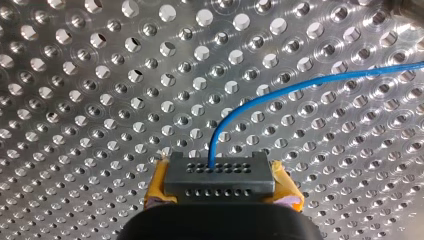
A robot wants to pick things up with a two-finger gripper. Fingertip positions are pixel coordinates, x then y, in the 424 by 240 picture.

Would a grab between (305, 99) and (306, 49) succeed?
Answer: Yes

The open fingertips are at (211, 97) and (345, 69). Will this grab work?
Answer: Yes

